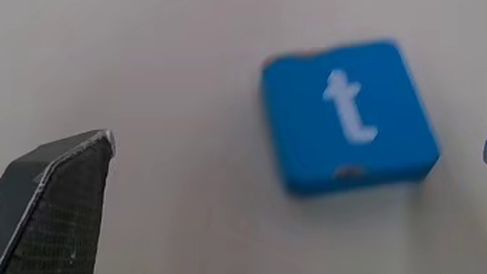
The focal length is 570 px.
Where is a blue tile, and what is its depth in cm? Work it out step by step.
Location: (349, 126)
Edges: (271, 130), (422, 107)
Size in pixels = sqrt((422 - 271)**2 + (130 - 107)**2) = 153 px
Physical size ~ 2.9 cm
Distance from the camera = focal length * physical size / size in pixels = 570 * 2.9 / 153 = 10.8 cm
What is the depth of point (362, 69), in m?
0.111
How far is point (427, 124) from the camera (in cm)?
10.4
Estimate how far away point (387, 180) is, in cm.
10.3
